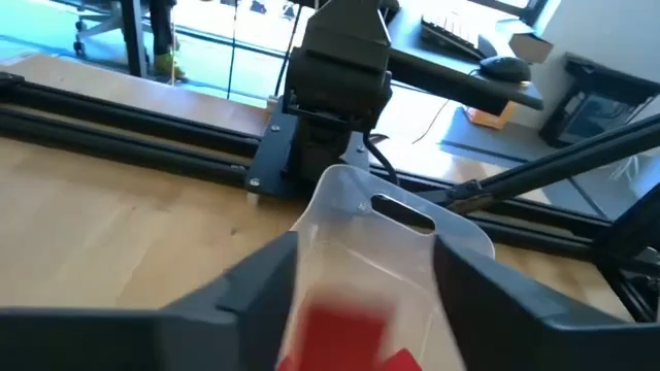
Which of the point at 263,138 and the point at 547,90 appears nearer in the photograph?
the point at 263,138

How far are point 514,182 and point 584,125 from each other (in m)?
3.15

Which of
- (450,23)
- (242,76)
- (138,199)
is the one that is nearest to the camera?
(138,199)

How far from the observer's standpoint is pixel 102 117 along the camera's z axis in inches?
13.28

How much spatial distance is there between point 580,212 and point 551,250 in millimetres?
77

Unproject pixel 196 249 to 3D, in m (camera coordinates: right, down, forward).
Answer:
(-0.108, 0.049, 0.264)

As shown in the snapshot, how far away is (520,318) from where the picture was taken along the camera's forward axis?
0.06m

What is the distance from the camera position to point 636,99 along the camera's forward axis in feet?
8.37

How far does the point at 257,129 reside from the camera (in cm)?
38.3

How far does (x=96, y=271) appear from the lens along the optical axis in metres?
0.23

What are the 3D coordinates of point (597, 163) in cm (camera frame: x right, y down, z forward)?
(23.1, -2.2, 28.7)

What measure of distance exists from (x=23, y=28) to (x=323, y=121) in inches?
121.70

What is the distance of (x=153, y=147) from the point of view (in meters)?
0.32

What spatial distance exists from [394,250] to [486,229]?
139mm

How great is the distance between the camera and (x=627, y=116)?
262.4cm

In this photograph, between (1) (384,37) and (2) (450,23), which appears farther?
(2) (450,23)

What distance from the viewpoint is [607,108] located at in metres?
2.64

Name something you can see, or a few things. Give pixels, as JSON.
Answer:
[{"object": "blurred red block", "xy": [345, 330]}]
